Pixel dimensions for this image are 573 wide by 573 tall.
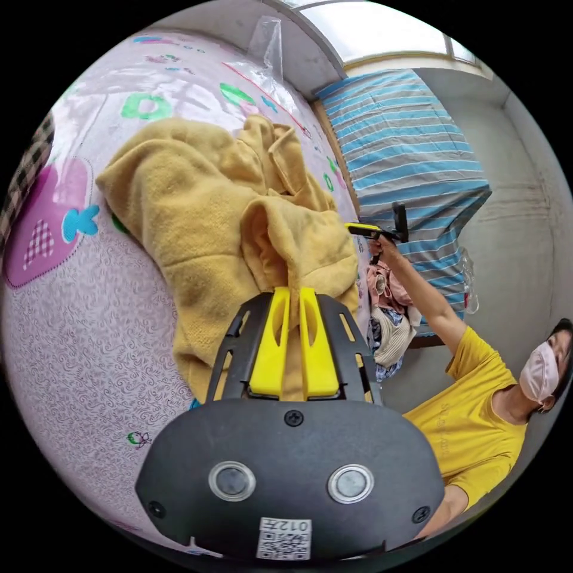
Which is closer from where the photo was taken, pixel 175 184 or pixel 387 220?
pixel 175 184

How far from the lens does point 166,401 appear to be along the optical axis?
11.9 cm

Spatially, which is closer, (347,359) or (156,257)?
(347,359)

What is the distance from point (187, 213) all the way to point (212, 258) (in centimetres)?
4.0

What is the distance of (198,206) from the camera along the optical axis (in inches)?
4.37

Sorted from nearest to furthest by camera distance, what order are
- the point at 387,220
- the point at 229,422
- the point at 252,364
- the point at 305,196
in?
the point at 229,422 → the point at 252,364 → the point at 305,196 → the point at 387,220

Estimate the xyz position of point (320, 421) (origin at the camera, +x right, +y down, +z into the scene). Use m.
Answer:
(0.010, 0.044, 0.045)

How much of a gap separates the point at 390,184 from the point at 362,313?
869 millimetres

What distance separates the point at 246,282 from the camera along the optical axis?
0.156m

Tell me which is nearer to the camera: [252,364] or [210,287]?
[252,364]

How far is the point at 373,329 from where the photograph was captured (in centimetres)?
81.2

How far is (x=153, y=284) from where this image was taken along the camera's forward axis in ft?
0.440

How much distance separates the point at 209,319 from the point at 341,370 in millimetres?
113

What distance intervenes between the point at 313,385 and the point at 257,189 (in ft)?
0.908

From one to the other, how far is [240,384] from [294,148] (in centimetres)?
38.8

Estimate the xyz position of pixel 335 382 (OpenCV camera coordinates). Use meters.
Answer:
(0.020, 0.040, 0.064)

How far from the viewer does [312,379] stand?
0.066m

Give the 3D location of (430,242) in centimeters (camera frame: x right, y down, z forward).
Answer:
(95.6, -32.3, 86.5)

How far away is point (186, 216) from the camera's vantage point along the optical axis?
0.105 m

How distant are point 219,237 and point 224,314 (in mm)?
64

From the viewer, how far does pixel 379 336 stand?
799mm

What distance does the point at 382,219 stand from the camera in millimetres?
1009

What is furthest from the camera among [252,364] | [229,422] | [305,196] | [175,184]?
[305,196]
